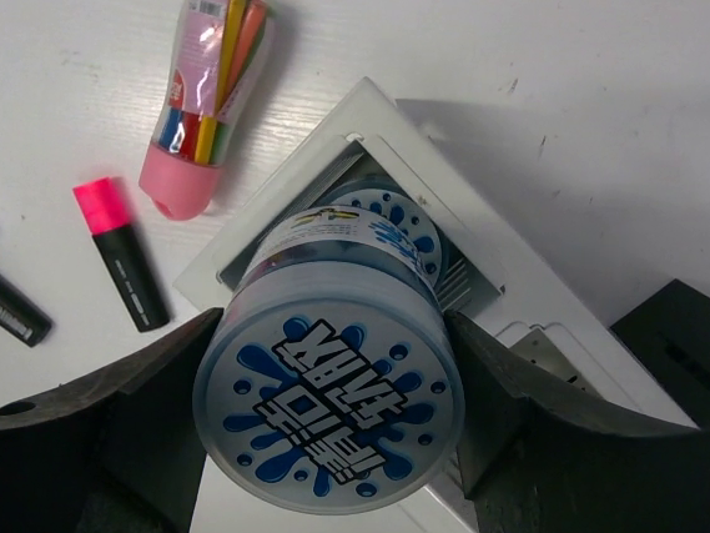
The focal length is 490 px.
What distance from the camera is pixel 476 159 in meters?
0.284

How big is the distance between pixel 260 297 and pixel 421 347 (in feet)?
0.115

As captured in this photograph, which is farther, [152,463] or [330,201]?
[330,201]

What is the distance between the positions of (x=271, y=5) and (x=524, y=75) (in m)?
0.149

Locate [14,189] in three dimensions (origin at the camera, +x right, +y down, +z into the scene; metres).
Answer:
(-0.233, -0.053, 0.330)

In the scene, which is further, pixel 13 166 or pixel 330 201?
pixel 13 166

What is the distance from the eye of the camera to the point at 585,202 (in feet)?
0.924

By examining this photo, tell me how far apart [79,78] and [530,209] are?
291 millimetres

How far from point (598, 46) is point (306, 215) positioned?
21.4 centimetres

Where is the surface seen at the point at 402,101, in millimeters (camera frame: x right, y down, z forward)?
(27, -95, 281)

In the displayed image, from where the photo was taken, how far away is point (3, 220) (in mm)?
337

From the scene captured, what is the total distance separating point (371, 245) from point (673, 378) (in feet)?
0.628

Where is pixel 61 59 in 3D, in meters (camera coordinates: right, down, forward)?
(-0.184, -0.130, 0.302)

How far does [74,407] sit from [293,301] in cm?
4.2

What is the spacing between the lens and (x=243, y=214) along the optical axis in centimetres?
17.7

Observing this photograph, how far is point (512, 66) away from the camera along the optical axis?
26.8cm

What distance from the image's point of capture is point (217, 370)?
105 millimetres

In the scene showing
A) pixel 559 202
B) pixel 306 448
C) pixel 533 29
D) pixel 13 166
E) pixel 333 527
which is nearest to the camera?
pixel 306 448

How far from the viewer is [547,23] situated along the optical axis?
0.853ft

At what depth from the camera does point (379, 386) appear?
0.347ft

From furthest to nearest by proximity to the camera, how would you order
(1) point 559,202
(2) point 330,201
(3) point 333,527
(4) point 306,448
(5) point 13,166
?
(3) point 333,527, (5) point 13,166, (1) point 559,202, (2) point 330,201, (4) point 306,448

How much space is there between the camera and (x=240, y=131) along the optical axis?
0.299 metres

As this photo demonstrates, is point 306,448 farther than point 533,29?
No
